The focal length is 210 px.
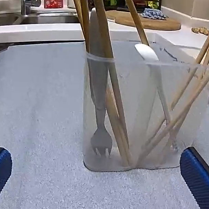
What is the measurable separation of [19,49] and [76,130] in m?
0.413

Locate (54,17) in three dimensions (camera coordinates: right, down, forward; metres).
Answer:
(-0.251, -0.439, 0.979)

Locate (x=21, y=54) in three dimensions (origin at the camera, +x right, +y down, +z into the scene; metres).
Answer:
(-0.241, -0.142, 0.566)

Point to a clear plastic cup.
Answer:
[153, 117]

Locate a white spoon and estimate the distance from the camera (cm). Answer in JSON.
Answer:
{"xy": [148, 54], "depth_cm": 18.4}

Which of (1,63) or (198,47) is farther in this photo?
(198,47)

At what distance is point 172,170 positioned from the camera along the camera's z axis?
0.897ft

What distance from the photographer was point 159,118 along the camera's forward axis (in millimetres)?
232

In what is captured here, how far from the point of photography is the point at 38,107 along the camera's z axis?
367 millimetres

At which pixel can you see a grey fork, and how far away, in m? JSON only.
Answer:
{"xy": [98, 85], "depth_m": 0.201}

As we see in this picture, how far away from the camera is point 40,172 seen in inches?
9.82

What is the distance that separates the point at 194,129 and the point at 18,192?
229mm

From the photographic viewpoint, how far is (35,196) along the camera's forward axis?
0.721 feet

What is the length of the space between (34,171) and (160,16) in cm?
84.1

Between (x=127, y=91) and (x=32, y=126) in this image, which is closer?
(x=127, y=91)

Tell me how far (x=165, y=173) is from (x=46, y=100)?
9.69 inches

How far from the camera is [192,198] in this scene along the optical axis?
0.755ft

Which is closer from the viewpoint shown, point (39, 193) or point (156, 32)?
point (39, 193)

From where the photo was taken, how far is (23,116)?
340 mm

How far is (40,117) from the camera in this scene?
13.45 inches
